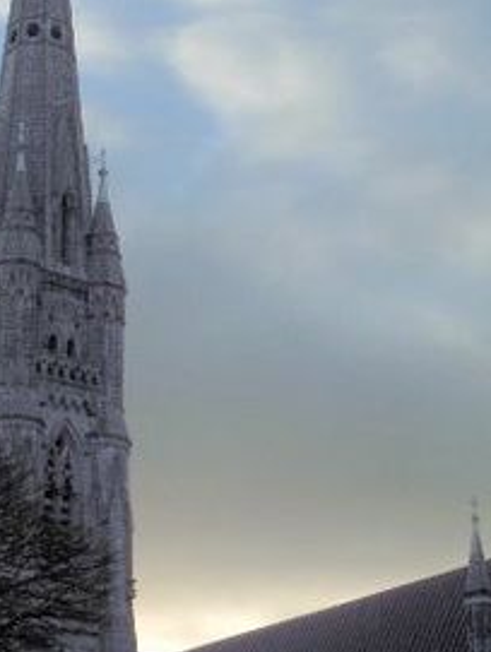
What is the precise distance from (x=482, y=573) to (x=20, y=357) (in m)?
20.2

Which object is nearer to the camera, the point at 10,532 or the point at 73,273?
the point at 10,532

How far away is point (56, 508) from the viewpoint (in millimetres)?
66980

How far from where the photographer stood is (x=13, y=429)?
6657cm

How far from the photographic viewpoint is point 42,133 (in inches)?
2970

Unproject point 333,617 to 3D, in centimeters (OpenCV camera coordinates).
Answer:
(333, 1104, 6646)

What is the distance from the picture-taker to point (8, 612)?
118 feet

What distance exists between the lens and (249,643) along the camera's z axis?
6917cm

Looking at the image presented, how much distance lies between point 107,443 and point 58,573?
108ft

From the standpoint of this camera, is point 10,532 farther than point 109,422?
No

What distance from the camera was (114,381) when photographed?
2791 inches

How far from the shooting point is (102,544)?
64.0 metres

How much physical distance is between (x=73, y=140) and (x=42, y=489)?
17699 mm

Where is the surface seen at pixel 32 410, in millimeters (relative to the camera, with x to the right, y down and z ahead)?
(-8156, 3223, 67554)

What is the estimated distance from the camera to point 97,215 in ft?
243

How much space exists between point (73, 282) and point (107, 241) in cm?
245

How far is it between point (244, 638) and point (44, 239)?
59.5 ft

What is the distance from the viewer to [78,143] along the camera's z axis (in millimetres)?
76161

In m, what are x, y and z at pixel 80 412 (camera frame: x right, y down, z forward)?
(-6.51, 3.42, 69.67)

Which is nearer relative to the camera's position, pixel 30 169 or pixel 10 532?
pixel 10 532

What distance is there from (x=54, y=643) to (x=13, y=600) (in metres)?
1.91
